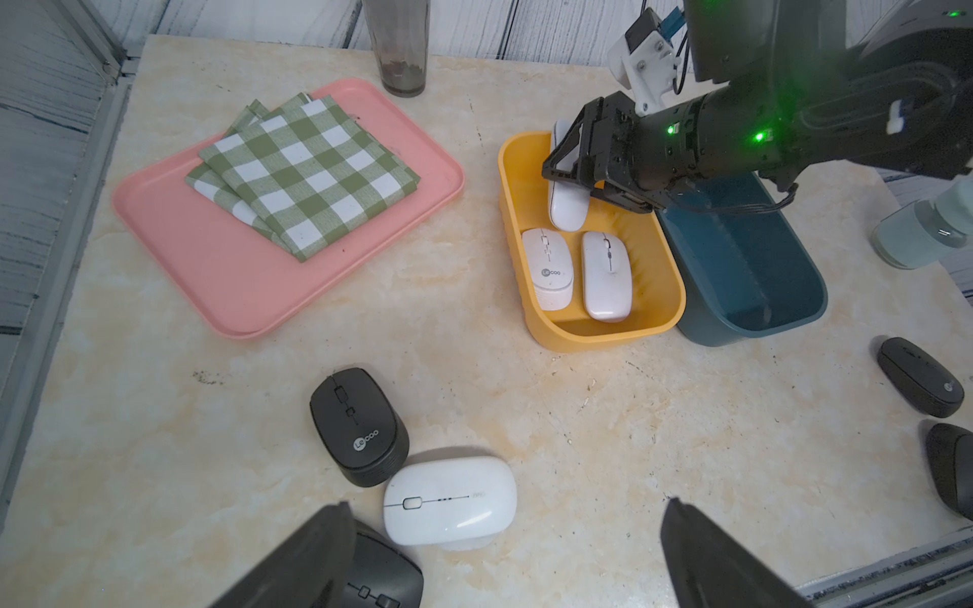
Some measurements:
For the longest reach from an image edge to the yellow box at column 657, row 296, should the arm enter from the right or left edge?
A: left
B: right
A
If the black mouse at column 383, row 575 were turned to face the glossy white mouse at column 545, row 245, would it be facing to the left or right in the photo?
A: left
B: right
B
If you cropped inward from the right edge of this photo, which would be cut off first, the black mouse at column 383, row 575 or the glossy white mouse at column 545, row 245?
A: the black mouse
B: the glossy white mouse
B
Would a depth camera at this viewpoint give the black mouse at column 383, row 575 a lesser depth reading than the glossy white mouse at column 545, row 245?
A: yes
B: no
A
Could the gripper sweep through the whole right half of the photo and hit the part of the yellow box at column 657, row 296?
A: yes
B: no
A
